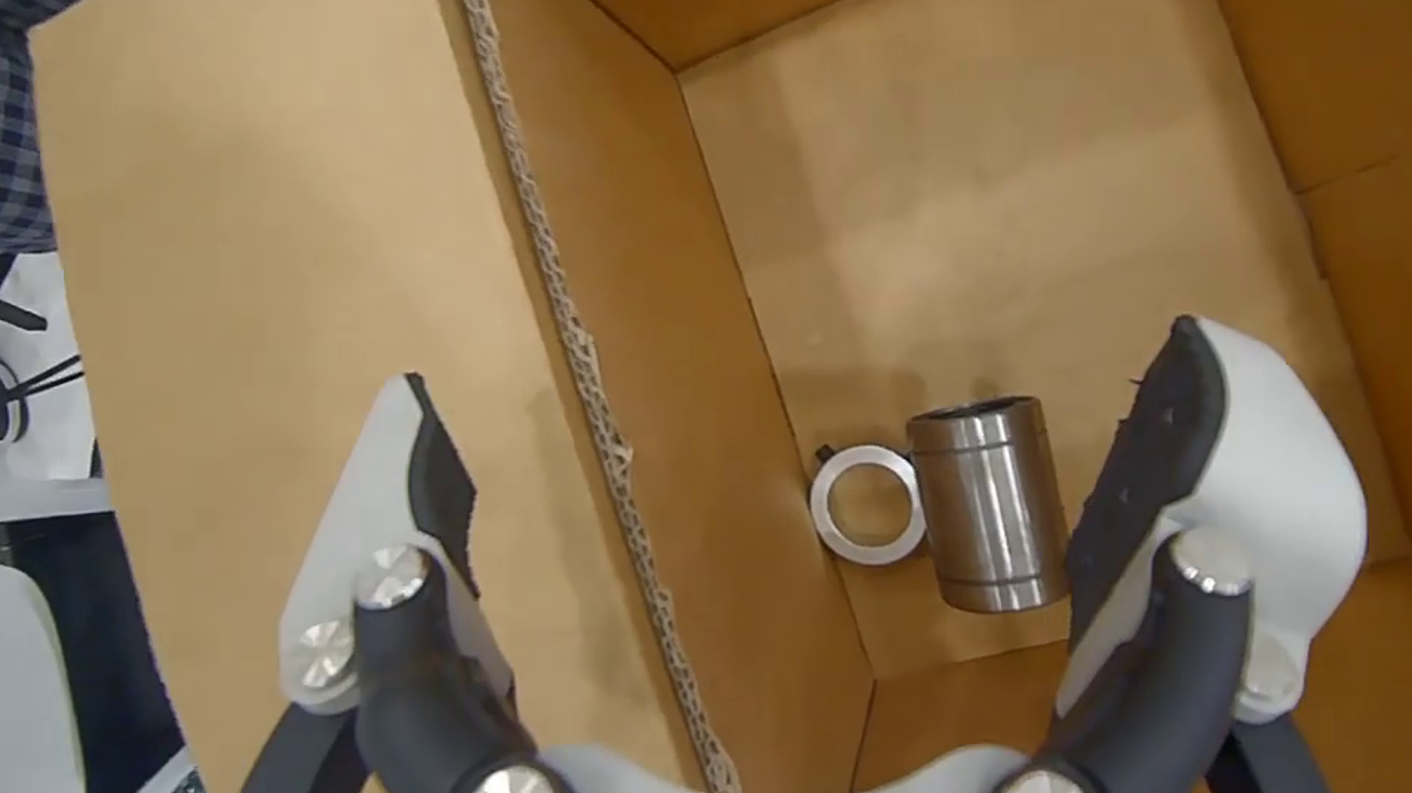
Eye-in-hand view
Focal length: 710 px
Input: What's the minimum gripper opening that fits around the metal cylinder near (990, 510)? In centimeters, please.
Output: roughly 4.8 centimeters
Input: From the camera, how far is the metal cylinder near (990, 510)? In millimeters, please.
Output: roughly 244 millimeters
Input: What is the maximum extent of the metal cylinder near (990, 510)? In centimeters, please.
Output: roughly 7.3 centimeters
